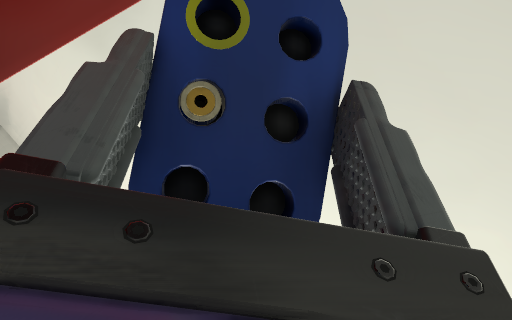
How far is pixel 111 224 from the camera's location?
0.199 ft

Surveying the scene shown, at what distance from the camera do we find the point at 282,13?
15.2cm

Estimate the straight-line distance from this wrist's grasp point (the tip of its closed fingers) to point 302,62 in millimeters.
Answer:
24

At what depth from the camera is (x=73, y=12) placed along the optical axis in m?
0.22

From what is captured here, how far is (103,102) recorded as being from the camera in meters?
0.10

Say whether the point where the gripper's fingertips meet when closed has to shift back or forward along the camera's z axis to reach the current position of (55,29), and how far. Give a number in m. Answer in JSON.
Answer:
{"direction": "forward", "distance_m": 0.069}

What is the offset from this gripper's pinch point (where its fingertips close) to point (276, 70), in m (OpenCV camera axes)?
(0.011, -0.007, 0.000)

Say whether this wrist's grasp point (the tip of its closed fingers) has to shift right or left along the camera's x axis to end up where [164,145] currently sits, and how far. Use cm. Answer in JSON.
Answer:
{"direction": "left", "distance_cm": 3.2}

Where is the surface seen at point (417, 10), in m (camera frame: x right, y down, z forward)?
(0.148, -0.137, 0.345)

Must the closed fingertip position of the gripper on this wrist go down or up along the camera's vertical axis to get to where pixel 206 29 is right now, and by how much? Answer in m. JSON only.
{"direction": "up", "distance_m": 0.027}

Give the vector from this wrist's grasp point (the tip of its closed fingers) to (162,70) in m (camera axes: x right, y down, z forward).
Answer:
(-0.033, -0.005, -0.008)

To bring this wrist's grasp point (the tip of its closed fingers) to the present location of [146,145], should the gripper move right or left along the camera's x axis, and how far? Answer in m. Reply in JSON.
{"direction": "left", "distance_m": 0.038}

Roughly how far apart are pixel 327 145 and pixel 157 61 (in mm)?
74

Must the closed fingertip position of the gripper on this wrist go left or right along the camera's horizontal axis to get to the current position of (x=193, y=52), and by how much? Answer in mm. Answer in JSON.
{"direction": "left", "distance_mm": 21}

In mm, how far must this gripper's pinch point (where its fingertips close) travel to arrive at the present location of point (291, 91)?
17

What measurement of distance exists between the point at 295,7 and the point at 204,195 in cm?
8.6

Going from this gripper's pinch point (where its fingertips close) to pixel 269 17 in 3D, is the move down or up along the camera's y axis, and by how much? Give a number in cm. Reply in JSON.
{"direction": "up", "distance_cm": 2.8}

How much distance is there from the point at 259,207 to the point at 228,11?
0.276 ft

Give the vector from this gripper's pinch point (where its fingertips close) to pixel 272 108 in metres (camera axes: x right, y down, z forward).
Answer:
(0.010, 0.006, 0.013)

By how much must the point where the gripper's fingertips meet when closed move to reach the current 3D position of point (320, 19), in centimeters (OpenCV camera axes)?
(2.9, -2.9, 0.4)
